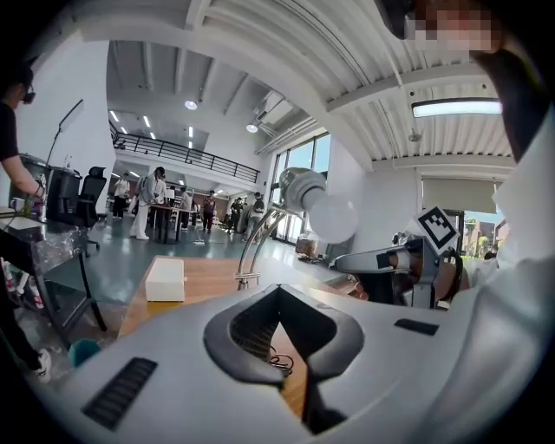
(1) What is the distance between the camera and point (258, 128)?
Solution: about 6.27 metres
(2) Which is the far one, point (327, 176) or point (247, 147)?
Solution: point (247, 147)
(3) does point (282, 154) exceed 3 metres in distance from the camera
Solution: yes
(4) What's the depth to point (345, 159)?
Solution: about 3.29 metres
(5) Need depth of point (258, 137) from the camera.
Solution: about 6.61 metres
